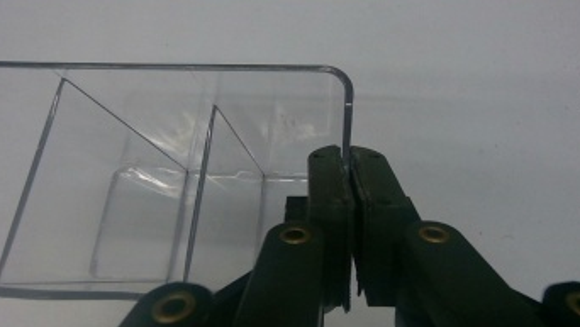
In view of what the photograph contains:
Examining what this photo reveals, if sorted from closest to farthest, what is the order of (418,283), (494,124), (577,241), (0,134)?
1. (418,283)
2. (577,241)
3. (494,124)
4. (0,134)

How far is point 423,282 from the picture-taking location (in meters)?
0.06

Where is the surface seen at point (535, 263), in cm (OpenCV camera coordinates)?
(11.6, 4.7, 16.7)

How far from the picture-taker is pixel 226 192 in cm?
19.9

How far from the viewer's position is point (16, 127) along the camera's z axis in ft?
0.77

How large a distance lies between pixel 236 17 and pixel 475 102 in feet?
0.51

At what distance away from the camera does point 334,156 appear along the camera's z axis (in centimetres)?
10.4

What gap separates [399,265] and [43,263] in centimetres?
20.1

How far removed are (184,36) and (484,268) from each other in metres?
0.23

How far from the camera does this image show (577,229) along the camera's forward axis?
169 mm

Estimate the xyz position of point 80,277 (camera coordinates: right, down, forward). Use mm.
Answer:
(-107, 58, 196)

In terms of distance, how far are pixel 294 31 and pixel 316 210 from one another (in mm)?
175

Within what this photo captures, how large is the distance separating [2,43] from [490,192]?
0.32m

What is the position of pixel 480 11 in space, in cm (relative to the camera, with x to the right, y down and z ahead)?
(11.5, -9.2, 21.3)

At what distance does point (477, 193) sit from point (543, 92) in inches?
2.80

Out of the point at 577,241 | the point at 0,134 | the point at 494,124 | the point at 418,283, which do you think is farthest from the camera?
the point at 0,134

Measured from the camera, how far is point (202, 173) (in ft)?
0.67

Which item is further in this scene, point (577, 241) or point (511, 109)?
point (511, 109)

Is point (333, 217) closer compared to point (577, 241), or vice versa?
point (333, 217)

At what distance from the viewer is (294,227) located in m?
0.08

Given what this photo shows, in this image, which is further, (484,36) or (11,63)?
(11,63)

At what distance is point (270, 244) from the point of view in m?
0.07

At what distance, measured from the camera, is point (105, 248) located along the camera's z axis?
19.9cm
